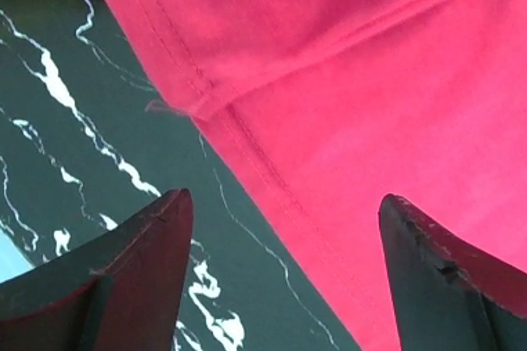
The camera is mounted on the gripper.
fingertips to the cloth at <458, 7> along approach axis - 6.7 centimeters
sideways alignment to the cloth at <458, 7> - 5.7 centimeters to the right
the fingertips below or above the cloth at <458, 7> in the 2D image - below
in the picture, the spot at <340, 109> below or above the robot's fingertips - above
